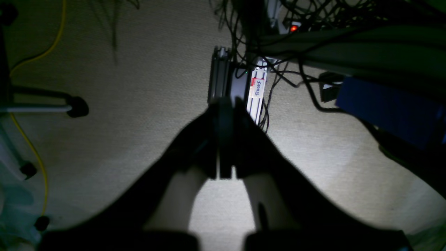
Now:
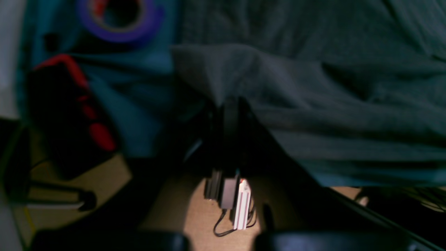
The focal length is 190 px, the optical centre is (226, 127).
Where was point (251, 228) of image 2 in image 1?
hidden
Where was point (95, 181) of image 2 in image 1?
[80, 83]
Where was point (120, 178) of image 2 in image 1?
[108, 79]
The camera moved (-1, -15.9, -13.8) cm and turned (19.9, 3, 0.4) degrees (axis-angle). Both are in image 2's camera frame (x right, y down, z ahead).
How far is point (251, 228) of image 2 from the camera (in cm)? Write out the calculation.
In image 1: hidden, so can't triangulate
Estimated depth ≈ 97.7 cm
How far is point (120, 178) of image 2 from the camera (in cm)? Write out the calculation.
In image 1: (108, 79)
Lens distortion: small
Without the rotation = (108, 79) rotated by (-19.9, -3, -0.4) degrees = (97, 146)
Parallax in y = 146 − 178 = -32 px
Pixels from centre = 146 − 127 = 19 px
Depth = (focal length × move down − pixels from centre × move ahead) / parallax = (190 × (-15.9) − 19 × (-13.8)) / (-32) = (-3021 − (-262.2)) / (-32) = -2758.8 / (-32) = 86.2 cm
